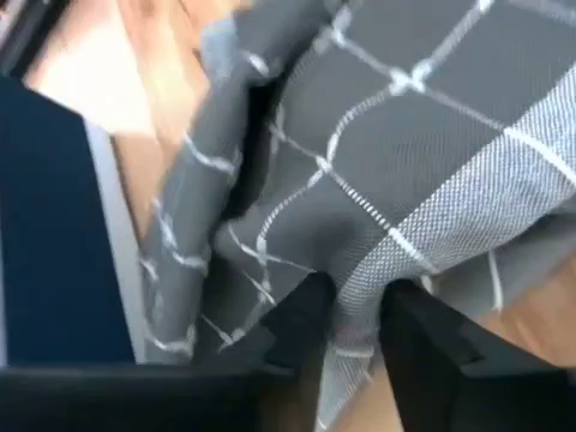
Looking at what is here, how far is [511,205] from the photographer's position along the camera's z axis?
0.290 ft

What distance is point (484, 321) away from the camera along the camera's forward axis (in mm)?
129

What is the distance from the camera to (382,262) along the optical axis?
95 millimetres

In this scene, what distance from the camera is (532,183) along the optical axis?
86mm

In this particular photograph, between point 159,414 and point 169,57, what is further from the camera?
point 169,57

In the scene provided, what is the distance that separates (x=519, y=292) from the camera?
12.1 cm

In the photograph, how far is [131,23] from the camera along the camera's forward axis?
35.0cm

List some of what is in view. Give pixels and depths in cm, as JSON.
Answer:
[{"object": "cloth", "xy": [355, 299], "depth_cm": 10.0}]

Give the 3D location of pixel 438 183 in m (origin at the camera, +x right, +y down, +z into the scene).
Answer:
(0.036, -0.008, 0.091)

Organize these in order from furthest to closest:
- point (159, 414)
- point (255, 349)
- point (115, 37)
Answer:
point (115, 37) → point (255, 349) → point (159, 414)

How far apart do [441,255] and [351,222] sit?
24 mm

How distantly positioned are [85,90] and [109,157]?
107 mm

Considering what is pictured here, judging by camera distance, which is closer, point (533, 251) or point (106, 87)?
point (533, 251)

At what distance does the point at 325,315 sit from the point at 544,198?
0.192ft

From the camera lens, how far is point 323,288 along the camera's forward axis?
0.302 ft

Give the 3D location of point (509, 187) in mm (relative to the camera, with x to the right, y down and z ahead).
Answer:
(52, -7, 87)

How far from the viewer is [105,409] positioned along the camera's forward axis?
38 millimetres

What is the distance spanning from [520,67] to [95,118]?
0.360 meters
